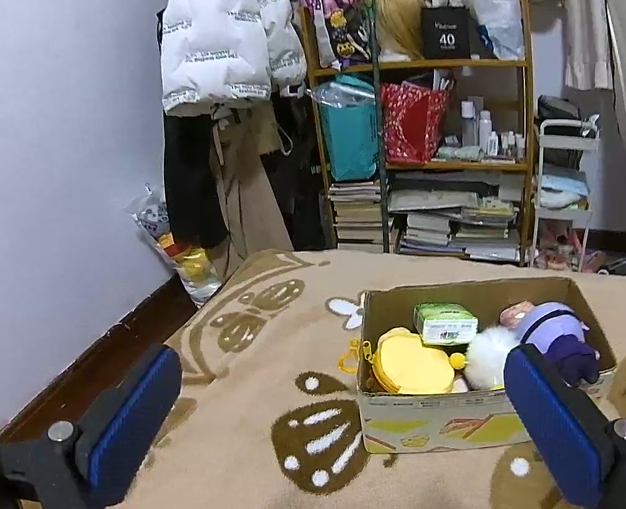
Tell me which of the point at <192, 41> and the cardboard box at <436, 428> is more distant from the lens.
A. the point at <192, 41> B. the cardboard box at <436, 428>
A
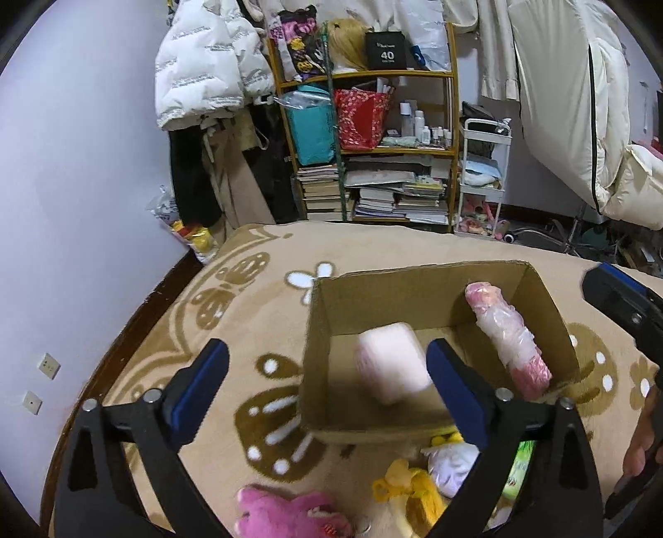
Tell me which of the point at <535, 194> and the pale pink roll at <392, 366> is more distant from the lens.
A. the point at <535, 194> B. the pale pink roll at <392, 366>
A
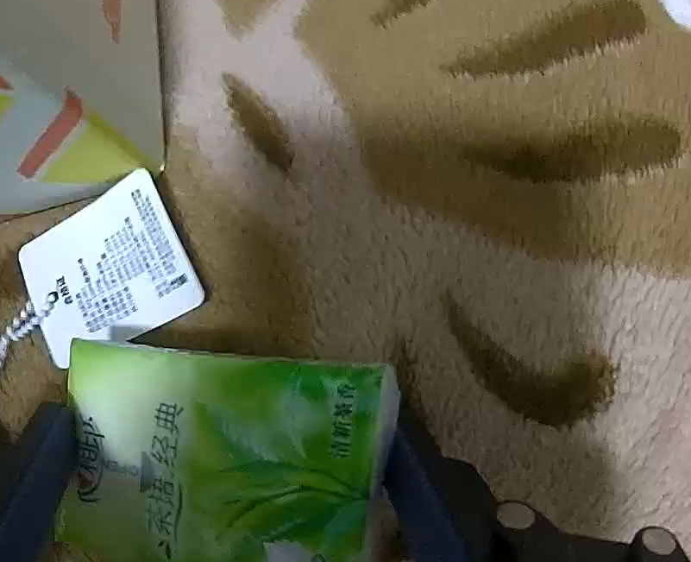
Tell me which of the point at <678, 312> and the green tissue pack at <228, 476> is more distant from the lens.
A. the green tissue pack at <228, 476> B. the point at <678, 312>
B
